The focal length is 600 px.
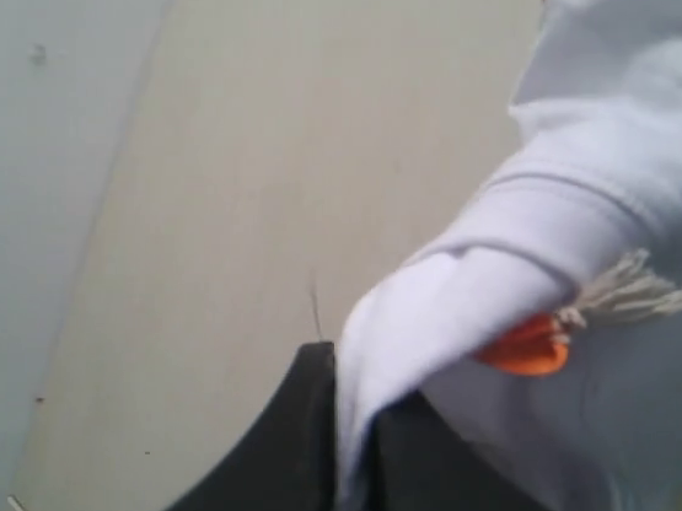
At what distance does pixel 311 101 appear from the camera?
1.703 ft

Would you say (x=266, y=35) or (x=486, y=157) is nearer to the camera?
(x=486, y=157)

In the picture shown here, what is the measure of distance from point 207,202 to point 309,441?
52.5 centimetres

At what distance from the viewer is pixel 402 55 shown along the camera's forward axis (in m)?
0.470

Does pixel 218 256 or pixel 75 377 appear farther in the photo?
pixel 75 377

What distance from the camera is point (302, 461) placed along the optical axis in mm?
77

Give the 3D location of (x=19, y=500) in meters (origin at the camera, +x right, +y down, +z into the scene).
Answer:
(-0.372, 0.283, 0.719)

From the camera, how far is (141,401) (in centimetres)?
61.2

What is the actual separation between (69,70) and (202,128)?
0.551 feet

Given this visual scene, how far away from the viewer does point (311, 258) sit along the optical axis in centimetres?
51.0

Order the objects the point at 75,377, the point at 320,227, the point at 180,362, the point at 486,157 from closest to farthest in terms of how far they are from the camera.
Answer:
the point at 486,157 < the point at 320,227 < the point at 180,362 < the point at 75,377

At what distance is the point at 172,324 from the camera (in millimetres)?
597

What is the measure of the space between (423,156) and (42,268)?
46.7 cm

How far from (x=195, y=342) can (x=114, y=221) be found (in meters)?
0.185

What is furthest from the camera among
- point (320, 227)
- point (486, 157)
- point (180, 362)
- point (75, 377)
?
point (75, 377)

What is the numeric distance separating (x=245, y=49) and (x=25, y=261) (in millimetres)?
337

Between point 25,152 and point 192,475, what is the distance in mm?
367

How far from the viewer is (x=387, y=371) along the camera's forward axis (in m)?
0.100

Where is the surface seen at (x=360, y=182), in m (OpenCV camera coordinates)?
(0.016, -0.059, 0.487)

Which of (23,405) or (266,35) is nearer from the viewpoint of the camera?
(266,35)

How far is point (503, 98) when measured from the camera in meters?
0.426

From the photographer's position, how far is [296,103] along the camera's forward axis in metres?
0.529

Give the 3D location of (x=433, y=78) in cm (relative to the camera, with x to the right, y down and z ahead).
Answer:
(7.0, -13.5, 45.4)
